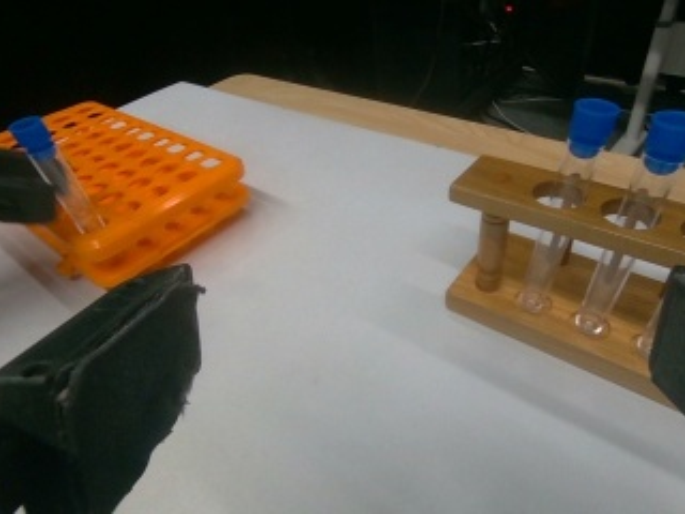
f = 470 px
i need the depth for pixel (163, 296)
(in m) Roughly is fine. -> Close to 0.08m.
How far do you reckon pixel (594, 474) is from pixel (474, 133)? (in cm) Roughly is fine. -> My estimate is 36cm.
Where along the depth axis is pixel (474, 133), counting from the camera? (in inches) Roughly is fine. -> Its depth is about 18in.
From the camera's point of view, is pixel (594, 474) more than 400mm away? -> nope
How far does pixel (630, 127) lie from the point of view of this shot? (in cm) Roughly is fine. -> Its depth is about 146cm.
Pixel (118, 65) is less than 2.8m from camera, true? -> yep
